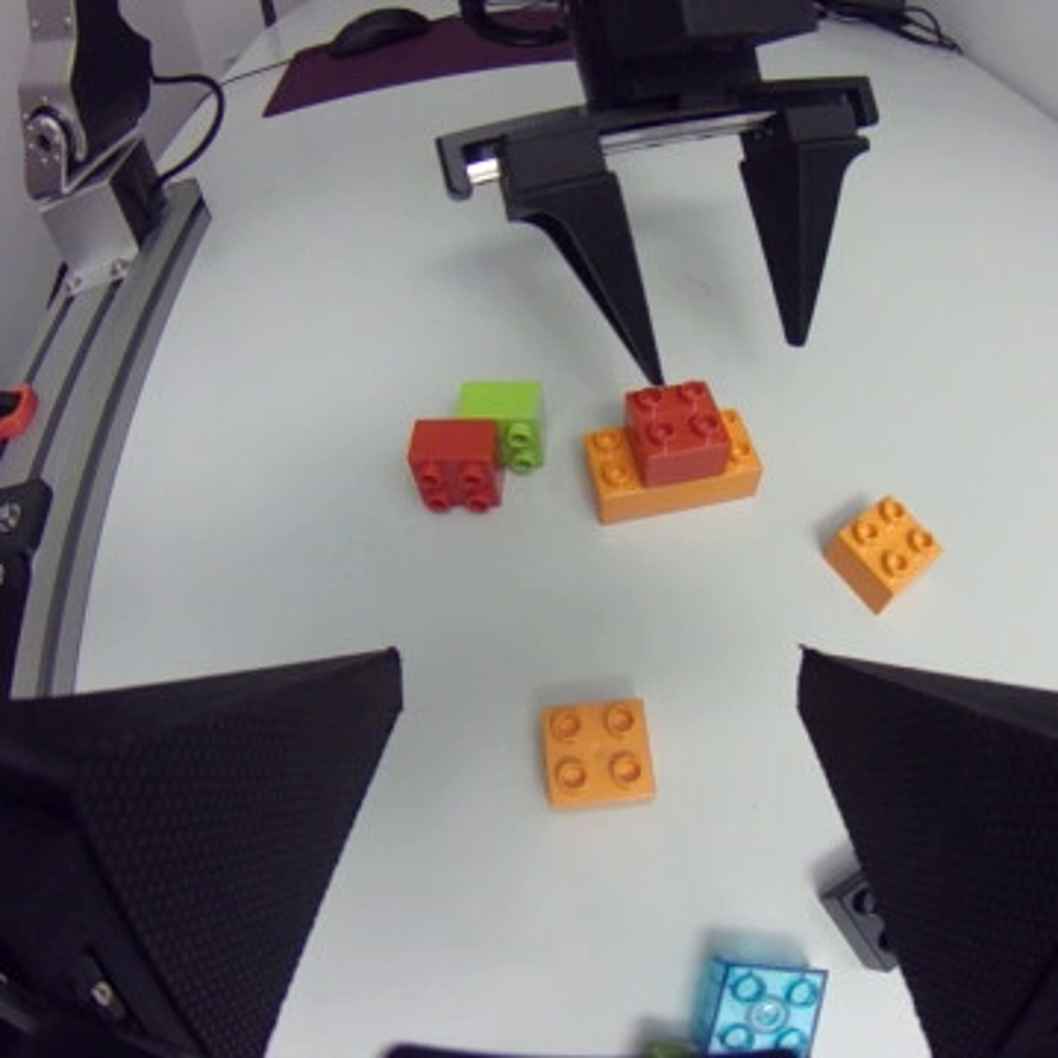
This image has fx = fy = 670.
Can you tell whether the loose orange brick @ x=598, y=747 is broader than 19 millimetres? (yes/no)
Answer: yes
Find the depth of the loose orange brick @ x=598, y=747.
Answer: 189 millimetres
